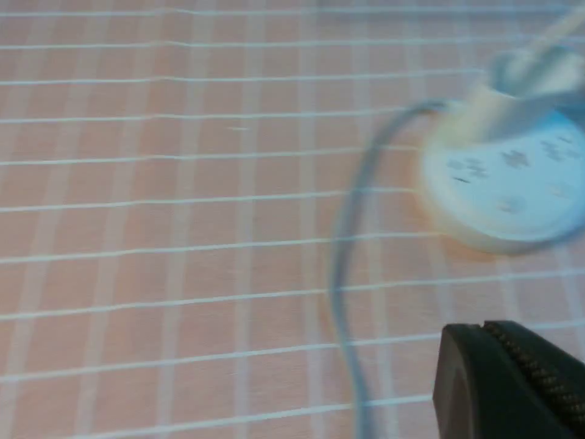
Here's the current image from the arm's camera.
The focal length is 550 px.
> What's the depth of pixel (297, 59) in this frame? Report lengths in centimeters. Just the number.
51.4
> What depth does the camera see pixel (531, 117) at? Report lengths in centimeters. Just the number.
42.8
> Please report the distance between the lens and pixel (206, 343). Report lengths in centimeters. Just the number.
37.9
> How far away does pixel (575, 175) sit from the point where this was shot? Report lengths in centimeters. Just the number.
43.3
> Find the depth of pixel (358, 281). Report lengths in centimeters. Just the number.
41.0
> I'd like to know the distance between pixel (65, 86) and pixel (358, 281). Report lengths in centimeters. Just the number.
30.7
